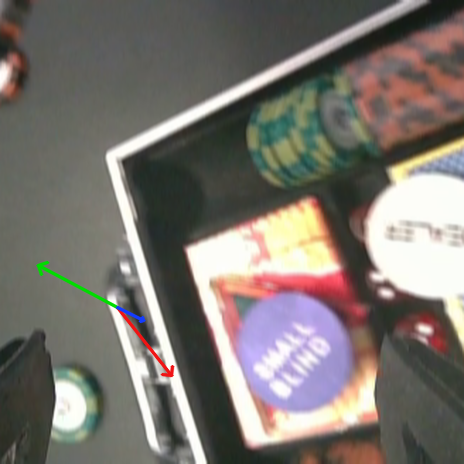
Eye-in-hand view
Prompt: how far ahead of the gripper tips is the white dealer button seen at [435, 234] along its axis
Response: Approx. 10.7 centimetres.

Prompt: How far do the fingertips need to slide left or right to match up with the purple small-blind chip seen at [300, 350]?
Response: Right by 3.5 centimetres.

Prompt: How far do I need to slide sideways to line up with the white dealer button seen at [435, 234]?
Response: Right by 8.4 centimetres.

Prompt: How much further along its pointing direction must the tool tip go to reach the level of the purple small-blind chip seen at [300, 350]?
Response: Approx. 9.3 centimetres.

